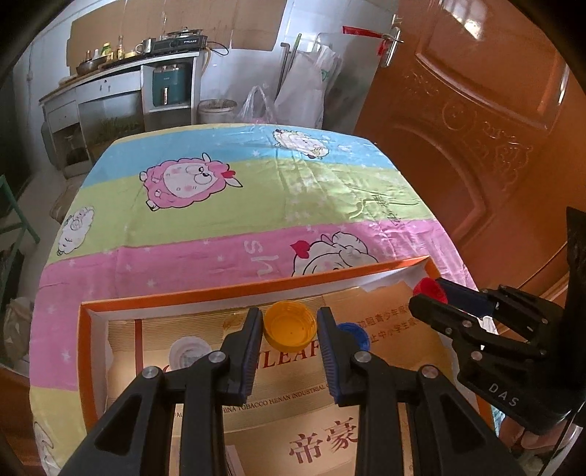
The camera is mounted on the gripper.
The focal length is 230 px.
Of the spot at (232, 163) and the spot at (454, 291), the spot at (454, 291) is higher.
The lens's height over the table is 16.0 centimeters.
